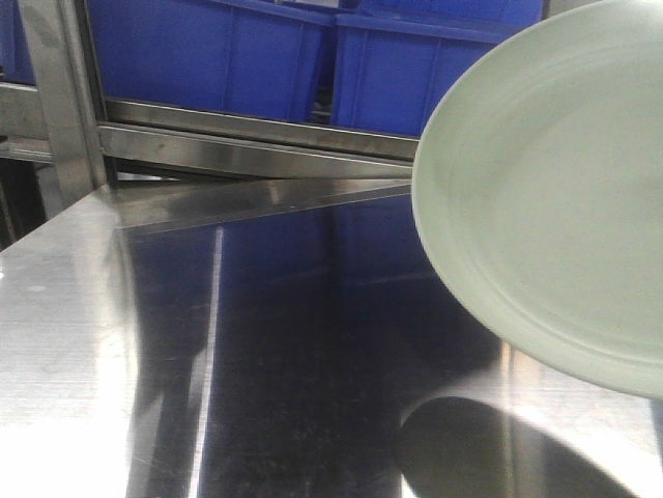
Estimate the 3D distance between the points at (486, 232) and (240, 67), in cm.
59.5
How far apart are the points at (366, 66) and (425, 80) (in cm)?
8.5
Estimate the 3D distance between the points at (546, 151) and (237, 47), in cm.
58.3
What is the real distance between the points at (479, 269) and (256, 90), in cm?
60.3
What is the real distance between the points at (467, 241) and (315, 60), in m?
0.582
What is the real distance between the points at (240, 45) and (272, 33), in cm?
5.0
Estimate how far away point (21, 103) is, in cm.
70.3
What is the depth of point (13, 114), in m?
0.709
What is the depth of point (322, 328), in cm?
36.2
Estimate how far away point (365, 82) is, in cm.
71.7
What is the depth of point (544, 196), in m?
0.275
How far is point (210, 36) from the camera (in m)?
0.741
